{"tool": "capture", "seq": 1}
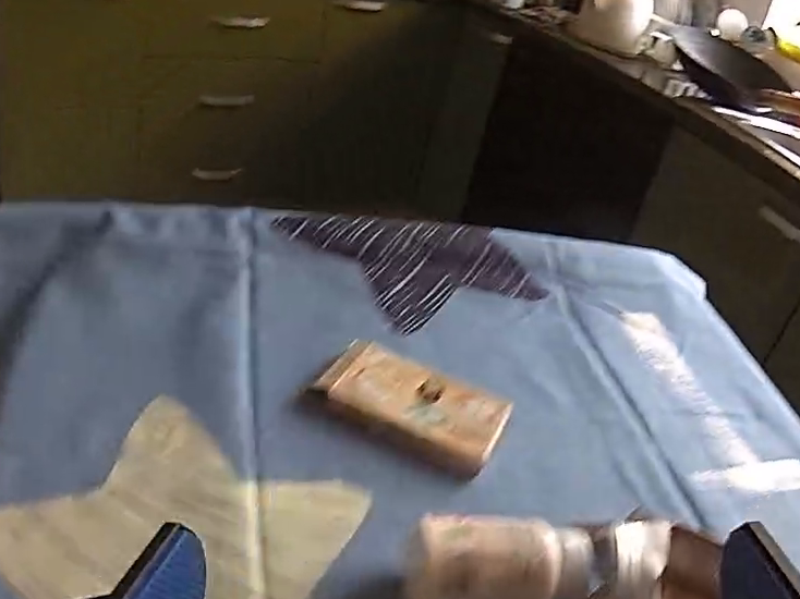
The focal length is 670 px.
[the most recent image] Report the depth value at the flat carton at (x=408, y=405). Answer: 40.3 cm
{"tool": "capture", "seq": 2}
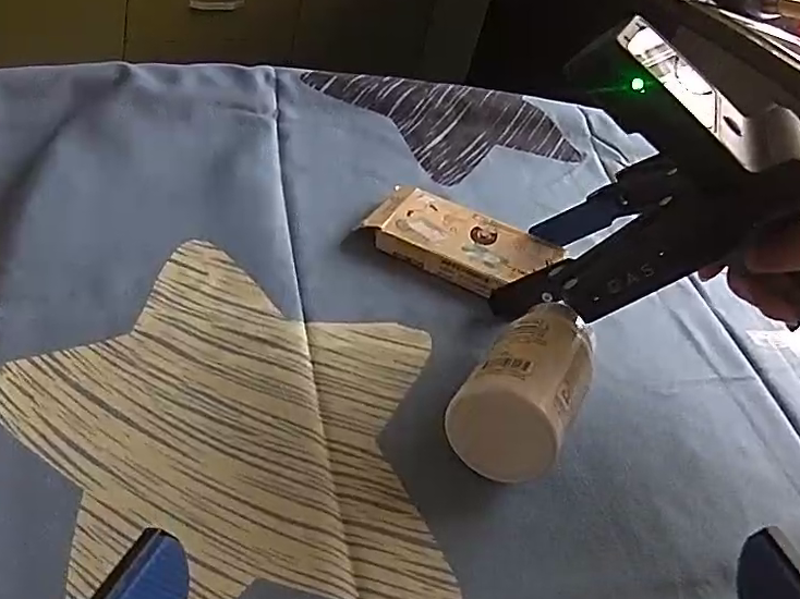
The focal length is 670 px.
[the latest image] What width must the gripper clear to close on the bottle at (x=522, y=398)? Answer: 4.1 cm
